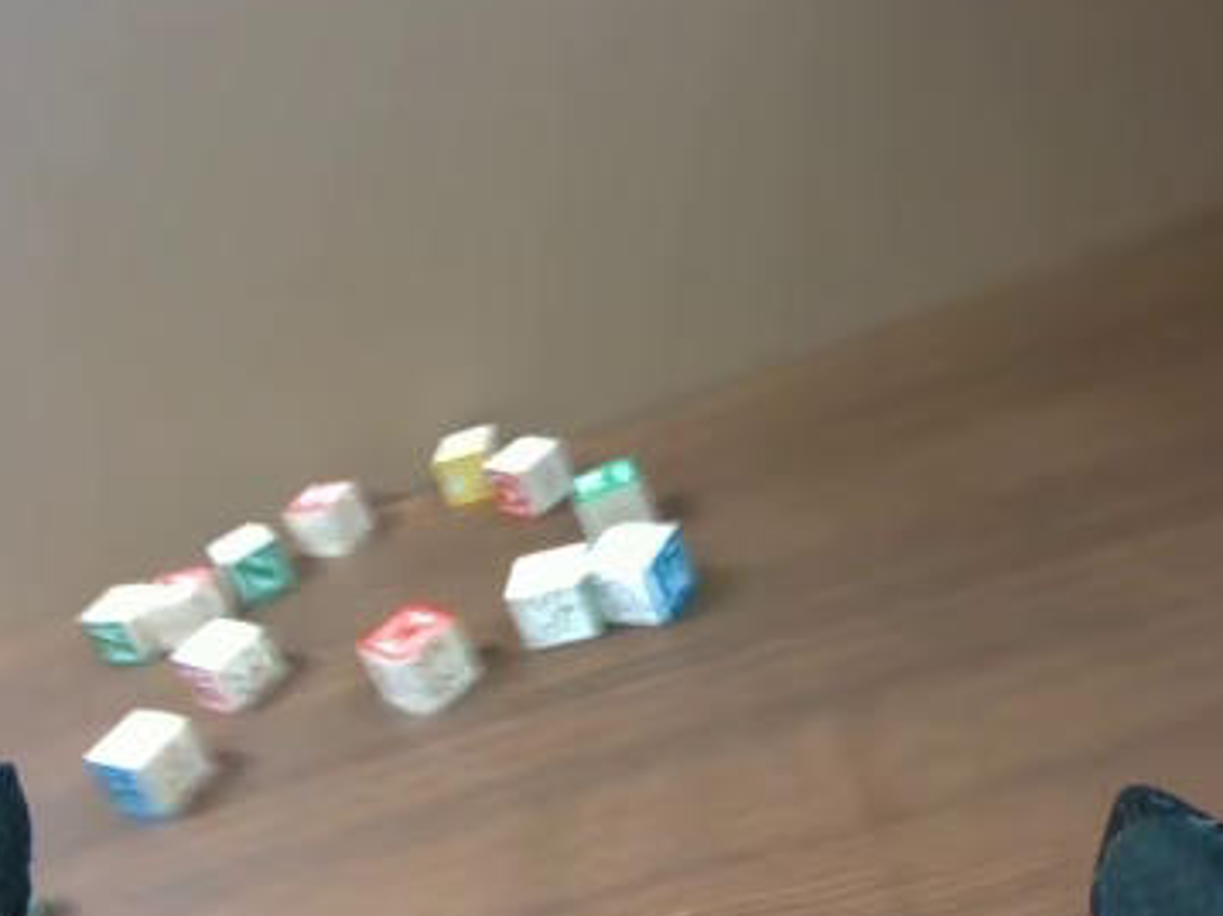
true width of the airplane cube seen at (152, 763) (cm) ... 4.2
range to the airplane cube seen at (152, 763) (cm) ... 44.3
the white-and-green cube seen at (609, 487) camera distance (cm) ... 50.2
